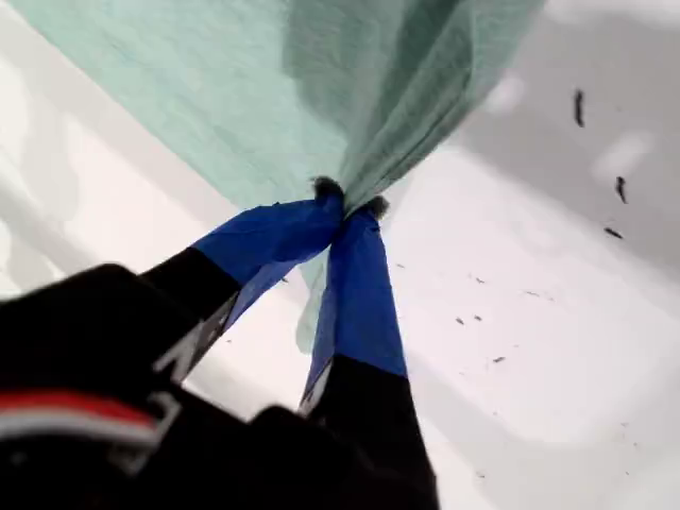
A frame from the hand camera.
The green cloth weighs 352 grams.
Depth of point (215, 377) from the viewer (cm)? Just the number.
37.6
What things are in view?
A black gripper with blue-covered fingers, a pale green cloth and a white surface with dark marks are in view.
What is the direct line distance between point (642, 432) and the fabric at (266, 96) (cm)? Just the number.
21.3
What's the distance from my viewpoint to the fabric at (266, 96) (cm)? Just the number.
21.4
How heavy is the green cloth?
The green cloth weighs 352 grams.
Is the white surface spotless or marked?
Marked
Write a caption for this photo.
A robot gripper with blue-wrapped fingers pinches a pale green cloth above a white surface.
